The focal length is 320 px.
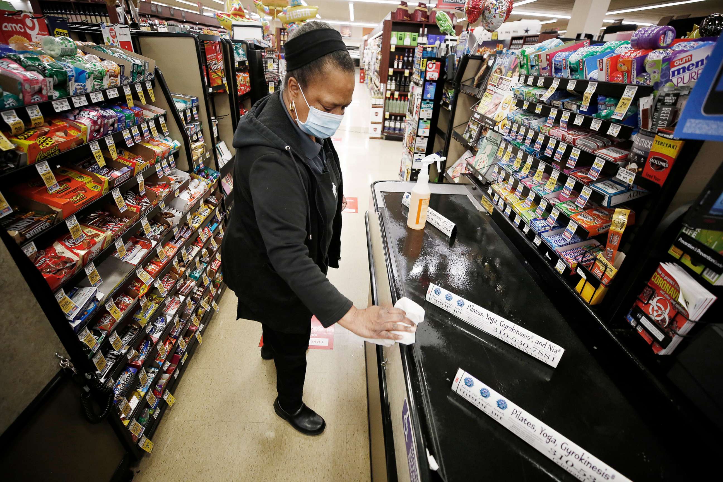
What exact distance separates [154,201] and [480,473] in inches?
82.5

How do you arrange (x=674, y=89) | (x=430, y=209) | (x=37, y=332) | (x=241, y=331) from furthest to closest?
(x=241, y=331) > (x=430, y=209) > (x=37, y=332) > (x=674, y=89)

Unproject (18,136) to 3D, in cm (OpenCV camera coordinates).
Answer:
(-128, -39, 119)

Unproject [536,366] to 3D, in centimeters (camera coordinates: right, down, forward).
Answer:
(54, 38, 99)

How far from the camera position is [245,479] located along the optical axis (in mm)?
1742

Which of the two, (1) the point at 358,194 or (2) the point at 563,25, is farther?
(2) the point at 563,25

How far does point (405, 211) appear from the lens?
1900 mm

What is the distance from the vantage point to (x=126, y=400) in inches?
66.7

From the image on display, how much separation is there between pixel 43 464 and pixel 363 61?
2487 centimetres

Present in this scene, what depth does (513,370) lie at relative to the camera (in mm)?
971

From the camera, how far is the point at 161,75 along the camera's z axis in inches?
78.8

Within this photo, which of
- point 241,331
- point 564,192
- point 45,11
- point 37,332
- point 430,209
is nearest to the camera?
point 37,332

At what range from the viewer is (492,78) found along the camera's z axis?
94.5 inches

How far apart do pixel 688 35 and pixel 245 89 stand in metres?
3.50

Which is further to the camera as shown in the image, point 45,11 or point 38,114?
point 45,11

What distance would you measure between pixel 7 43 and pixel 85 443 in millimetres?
1909

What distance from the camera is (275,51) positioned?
17.9ft

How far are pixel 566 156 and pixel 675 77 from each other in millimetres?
660

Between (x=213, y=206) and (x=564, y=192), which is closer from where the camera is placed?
(x=564, y=192)

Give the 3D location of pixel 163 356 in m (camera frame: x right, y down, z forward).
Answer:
(-1.27, 0.74, 2.05)

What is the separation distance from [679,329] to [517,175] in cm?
113

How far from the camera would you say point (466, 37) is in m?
3.49

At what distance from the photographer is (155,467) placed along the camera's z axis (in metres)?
1.78
